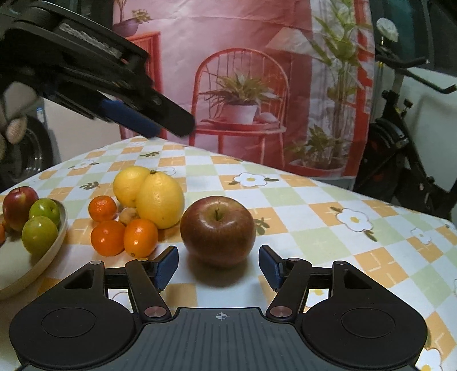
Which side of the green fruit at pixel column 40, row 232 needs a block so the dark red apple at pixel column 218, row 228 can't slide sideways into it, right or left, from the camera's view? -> right
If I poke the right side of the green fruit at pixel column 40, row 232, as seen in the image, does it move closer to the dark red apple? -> no
